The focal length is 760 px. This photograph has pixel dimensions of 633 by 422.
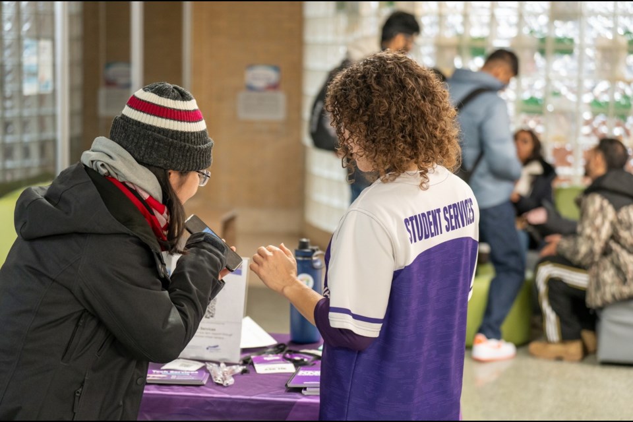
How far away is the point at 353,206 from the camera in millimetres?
1640

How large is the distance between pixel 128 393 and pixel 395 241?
67 cm

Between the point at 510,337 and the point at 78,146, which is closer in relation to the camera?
the point at 510,337

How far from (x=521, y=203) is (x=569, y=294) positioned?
1256 mm

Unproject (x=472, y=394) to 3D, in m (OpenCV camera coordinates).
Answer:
(0.82, 0.96, 4.00)

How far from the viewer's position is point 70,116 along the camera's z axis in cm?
560

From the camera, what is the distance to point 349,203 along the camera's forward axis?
22.4 ft

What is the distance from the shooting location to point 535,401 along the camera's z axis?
3.93m

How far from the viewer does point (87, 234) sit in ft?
5.08

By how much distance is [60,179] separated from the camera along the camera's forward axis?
1.62m

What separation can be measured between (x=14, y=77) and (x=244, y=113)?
12.2ft

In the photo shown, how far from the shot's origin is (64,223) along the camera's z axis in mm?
1535

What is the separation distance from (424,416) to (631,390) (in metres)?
2.88

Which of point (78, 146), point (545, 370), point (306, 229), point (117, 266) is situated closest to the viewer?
point (117, 266)

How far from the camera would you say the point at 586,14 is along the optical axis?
20.2ft

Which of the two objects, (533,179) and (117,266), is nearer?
(117,266)

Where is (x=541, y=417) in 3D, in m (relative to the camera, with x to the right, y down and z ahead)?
(1.09, 1.01, 3.71)

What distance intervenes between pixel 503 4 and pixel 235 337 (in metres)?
4.86

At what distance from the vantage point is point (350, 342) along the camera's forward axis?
63.1 inches

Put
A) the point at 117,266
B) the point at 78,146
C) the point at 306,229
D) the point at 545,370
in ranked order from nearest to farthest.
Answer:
the point at 117,266 → the point at 545,370 → the point at 78,146 → the point at 306,229

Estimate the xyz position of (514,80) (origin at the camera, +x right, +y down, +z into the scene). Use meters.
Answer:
(1.66, -1.09, 6.36)

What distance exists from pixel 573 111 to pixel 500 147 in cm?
222
